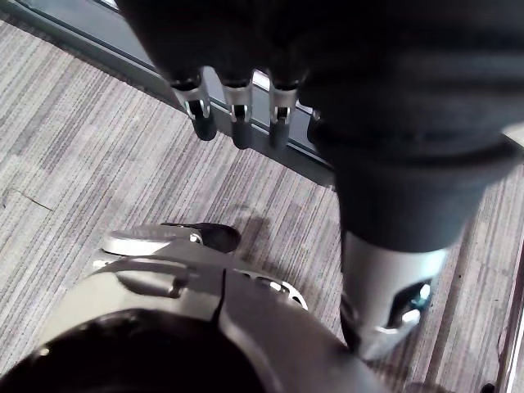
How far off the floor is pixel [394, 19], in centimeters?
Around 55.3 cm
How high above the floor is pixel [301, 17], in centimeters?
Around 54.2 cm
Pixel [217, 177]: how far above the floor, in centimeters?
Around 0.0 cm
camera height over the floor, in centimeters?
Around 58.8 cm
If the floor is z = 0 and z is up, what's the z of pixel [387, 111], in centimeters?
Around 54.3 cm
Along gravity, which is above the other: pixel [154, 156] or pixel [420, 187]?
Pixel [420, 187]
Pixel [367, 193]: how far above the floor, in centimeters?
Around 52.6 cm
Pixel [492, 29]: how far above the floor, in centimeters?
Around 55.8 cm
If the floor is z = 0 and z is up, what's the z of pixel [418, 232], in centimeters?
Around 52.7 cm
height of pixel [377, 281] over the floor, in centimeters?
Around 51.0 cm
